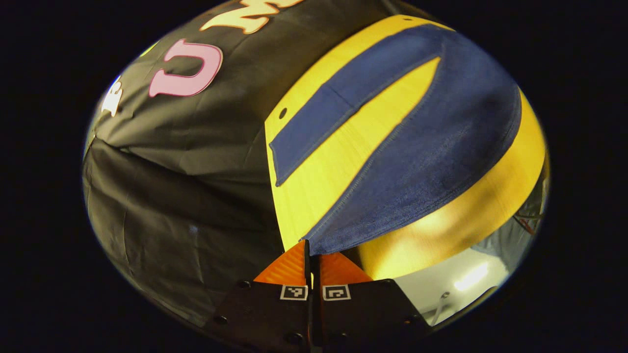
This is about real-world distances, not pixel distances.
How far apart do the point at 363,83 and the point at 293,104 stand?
0.326m

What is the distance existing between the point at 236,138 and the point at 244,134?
0.049m

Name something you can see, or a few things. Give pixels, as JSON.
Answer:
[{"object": "jeans", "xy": [427, 147]}, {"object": "wooden table", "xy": [324, 171]}]

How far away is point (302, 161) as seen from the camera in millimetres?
379

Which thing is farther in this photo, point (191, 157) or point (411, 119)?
point (191, 157)

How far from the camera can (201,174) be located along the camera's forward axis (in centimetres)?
76.8

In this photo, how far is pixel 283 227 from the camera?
0.367m

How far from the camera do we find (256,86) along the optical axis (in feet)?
1.835

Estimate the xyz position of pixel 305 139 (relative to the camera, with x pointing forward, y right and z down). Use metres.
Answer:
(0.394, -0.021, -0.116)

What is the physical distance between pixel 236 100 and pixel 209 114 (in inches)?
5.99

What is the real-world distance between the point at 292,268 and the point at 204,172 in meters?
0.957

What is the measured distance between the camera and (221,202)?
0.699 m

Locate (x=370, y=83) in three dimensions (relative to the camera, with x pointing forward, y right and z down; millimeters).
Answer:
(272, 126, -244)

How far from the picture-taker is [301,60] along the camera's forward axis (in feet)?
1.668

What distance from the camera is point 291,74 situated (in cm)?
56.6

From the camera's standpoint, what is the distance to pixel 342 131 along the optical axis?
1.008ft

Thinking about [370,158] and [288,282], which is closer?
[288,282]

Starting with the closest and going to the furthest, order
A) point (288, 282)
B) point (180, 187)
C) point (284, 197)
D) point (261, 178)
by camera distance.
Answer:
point (288, 282) → point (284, 197) → point (180, 187) → point (261, 178)
